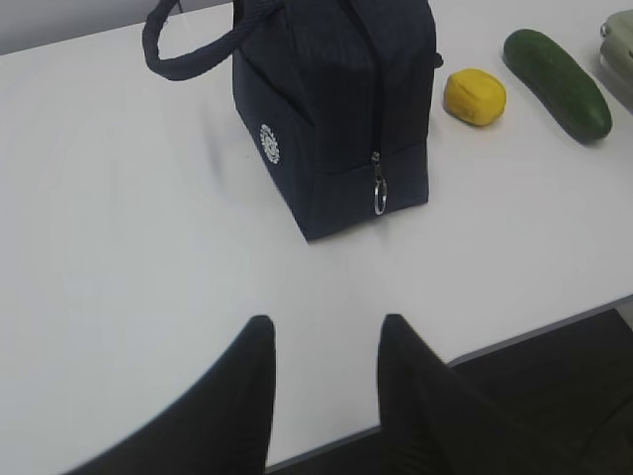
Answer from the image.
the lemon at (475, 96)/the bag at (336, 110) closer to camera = bag
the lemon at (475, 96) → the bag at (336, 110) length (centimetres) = 22
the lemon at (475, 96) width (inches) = 3
